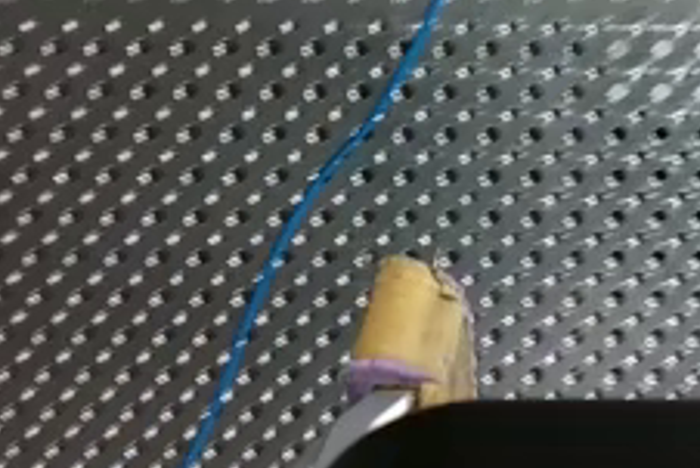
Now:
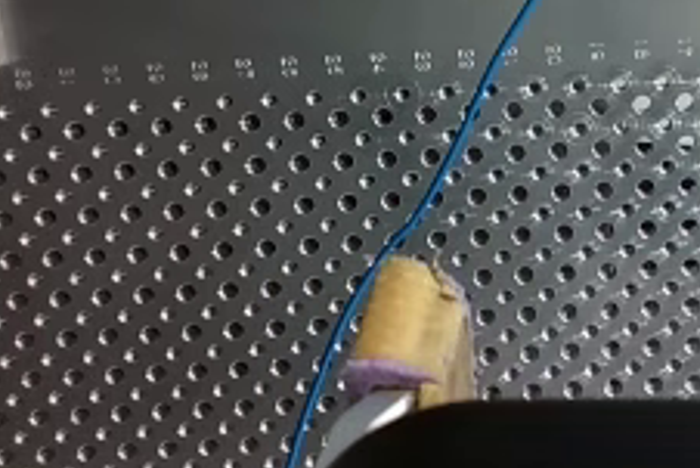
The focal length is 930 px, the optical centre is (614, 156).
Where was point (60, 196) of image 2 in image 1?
[33, 113]
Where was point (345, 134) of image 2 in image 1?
[316, 65]
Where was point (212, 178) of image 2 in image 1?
[183, 102]
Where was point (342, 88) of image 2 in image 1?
[317, 17]
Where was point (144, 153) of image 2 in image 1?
[118, 74]
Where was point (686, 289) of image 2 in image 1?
[655, 240]
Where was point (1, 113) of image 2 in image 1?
out of view
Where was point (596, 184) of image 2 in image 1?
[567, 128]
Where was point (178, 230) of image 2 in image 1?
[148, 153]
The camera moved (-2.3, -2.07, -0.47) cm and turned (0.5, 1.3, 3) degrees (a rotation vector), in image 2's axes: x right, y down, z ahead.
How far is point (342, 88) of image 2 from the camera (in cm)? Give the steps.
Match in image 1: (317, 17)
Lens distortion: small
Corrected for the turn = (317, 17) rotated by (-0.5, -1.3, -3) degrees = (287, 41)
Parallax in x = 287 − 342 = -55 px
Pixels from centre = 287 − 614 = -327 px
Depth = (focal length × move right − pixels from centre × move ahead) / parallax = (930 × (-2.3) − (-327) × (-0.47)) / (-55) = (-2139 − 153.69) / (-55) = -2292.69 / (-55) = 41.7 cm
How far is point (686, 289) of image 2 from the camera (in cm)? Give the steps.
Match in image 1: (655, 240)
Lens distortion: small
Corrected for the turn = (655, 240) rotated by (-0.5, -1.3, -3) degrees = (638, 246)
Parallax in x = 638 − 686 = -48 px
Pixels from centre = 638 − 614 = 24 px
Depth = (focal length × move right − pixels from centre × move ahead) / parallax = (930 × (-2.3) − 24 × (-0.47)) / (-48) = (-2139 − (-11.28)) / (-48) = -2127.72 / (-48) = 44.3 cm
